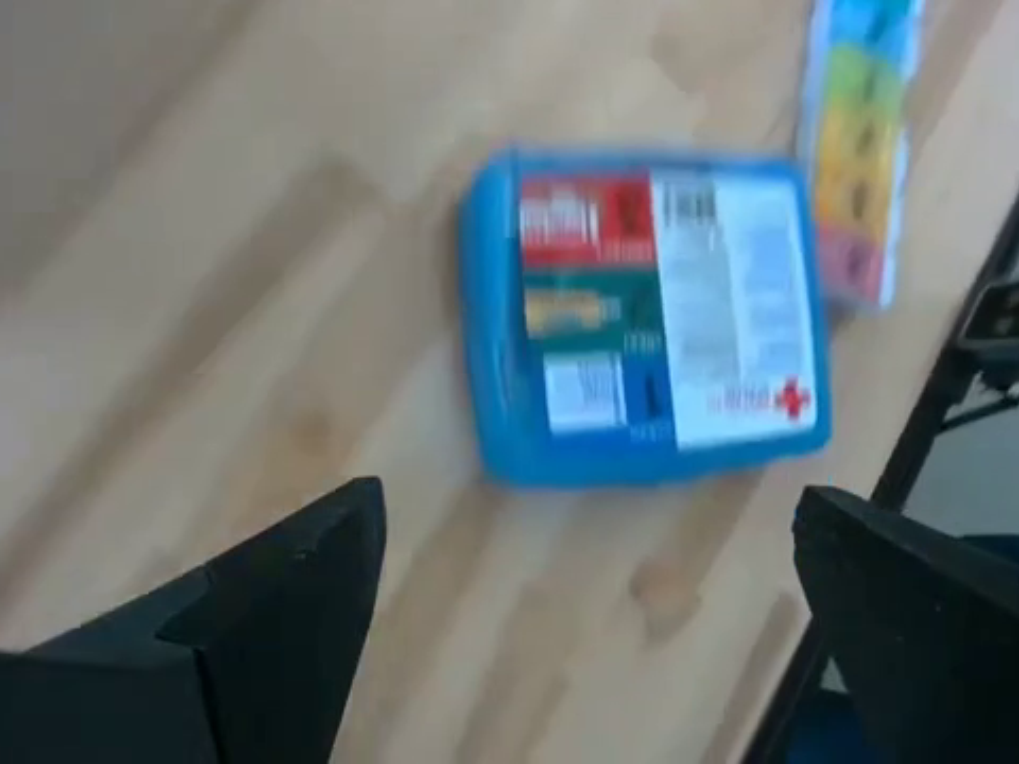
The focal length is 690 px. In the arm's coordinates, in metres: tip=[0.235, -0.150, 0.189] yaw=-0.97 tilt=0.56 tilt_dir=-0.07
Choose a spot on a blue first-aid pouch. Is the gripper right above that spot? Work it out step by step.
Blue first-aid pouch: at (648, 315)
Where the gripper would land: (380, 469)
Gap right in the picture ≈ 0.108 m
Gap up in the picture ≈ 0.067 m
Picture right, in the arm's axes = (cos(yaw), sin(yaw)) = (cos(-0.97), sin(-0.97)) = (0.565, -0.825)
Picture up, in the arm's axes = (-sin(yaw), cos(yaw)) = (0.825, 0.565)
Move = gap right * picture right + gap up * picture up = 0.108 * (0.565, -0.825) + 0.067 * (0.825, 0.565) = (0.116, -0.051) m
New position = tip + move = (0.235, -0.150) + (0.116, -0.051) = (0.351, -0.201) m
Length of the move = sqrt(0.116^2 + (-0.051)^2) = 0.127 m
Lined up (within 0.02 m)? 0.127 >= 0.02, so no
